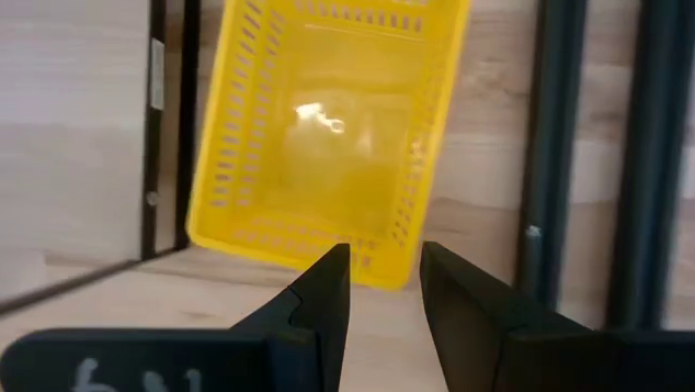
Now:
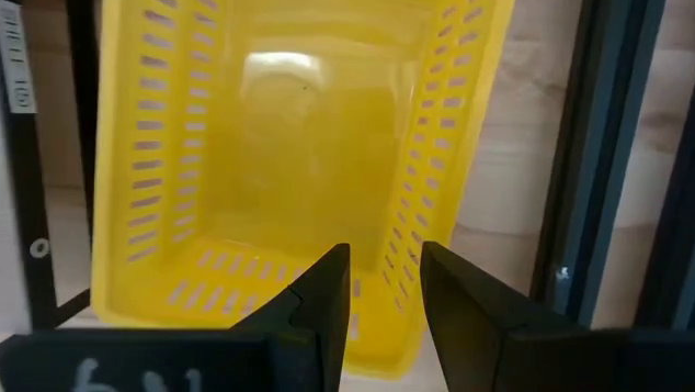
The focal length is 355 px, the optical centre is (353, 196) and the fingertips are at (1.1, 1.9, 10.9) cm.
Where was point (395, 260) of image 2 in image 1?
[398, 230]
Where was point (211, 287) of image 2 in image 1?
[264, 234]
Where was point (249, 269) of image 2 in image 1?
[290, 230]
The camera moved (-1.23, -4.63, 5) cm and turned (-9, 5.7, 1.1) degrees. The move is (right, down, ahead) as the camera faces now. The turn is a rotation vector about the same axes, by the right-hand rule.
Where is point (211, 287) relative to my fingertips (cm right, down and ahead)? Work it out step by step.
In image 1: (264, 234)
Lens distortion: small
Corrected for the turn = (264, 234) rotated by (9, -5.7, -1.1) degrees = (226, 180)
Disparity in y = 180 − 287 = -107 px
Pixels from centre = 180 − 196 = -16 px
Depth = (focal length × move down − pixels from centre × move ahead) ÷ disparity = (355 × (-4.63) − (-16) × 5) ÷ (-107) = (-1643.65 − (-80)) ÷ (-107) = -1563.65 ÷ (-107) = 14.6 cm
Right of the camera = (x − centre x) × depth ÷ focal length = (211 − 353) × 14.6 ÷ 355 = -5.8 cm
Down from the camera = (y − centre y) × depth ÷ focal length = (287 − 196) × 14.6 ÷ 355 = 3.7 cm
From the fingertips = (right, down, depth) − fingertips = (-5.8, 3.7, 14.6) − (1.1, 1.9, 10.9) = (-6.9, 1.8, 3.7) cm
Would closing now pinch that exact spot? no
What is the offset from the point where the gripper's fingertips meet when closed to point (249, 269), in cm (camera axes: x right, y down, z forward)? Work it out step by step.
In image 1: (290, 230)
Lens distortion: small
Corrected for the turn = (290, 230) rotated by (9, -5.7, -1.1) degrees = (253, 176)
Disparity in y = 176 − 269 = -93 px
Pixels from centre = 176 − 196 = -20 px
Depth = (focal length × move down − pixels from centre × move ahead) ÷ disparity = (355 × (-4.63) − (-20) × 5) ÷ (-93) = (-1643.65 − (-100)) ÷ (-93) = -1543.65 ÷ (-93) = 16.6 cm
Right of the camera = (x − centre x) × depth ÷ focal length = (249 − 353) × 16.6 ÷ 355 = -4.9 cm
Down from the camera = (y − centre y) × depth ÷ focal length = (269 − 196) × 16.6 ÷ 355 = 3.4 cm
From the fingertips = (right, down, depth) − fingertips = (-4.9, 3.4, 16.6) − (1.1, 1.9, 10.9) = (-6.0, 1.5, 5.7) cm
Would closing now pinch that exact spot? no
